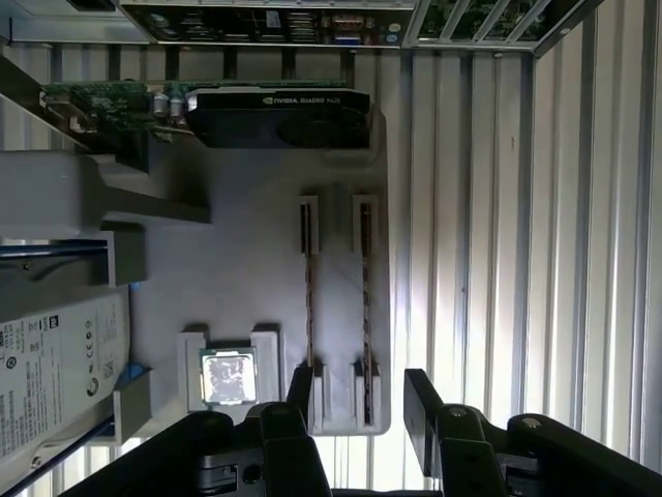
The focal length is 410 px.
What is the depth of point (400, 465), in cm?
28.0
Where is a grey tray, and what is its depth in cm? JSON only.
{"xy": [249, 238], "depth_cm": 26.6}
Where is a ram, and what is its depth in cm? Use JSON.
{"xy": [364, 300], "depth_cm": 26.8}
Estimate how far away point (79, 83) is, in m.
0.189
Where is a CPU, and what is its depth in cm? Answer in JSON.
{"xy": [229, 376], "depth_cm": 26.0}
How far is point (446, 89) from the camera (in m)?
0.268
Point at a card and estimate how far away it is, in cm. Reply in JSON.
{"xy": [280, 115], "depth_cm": 19.6}
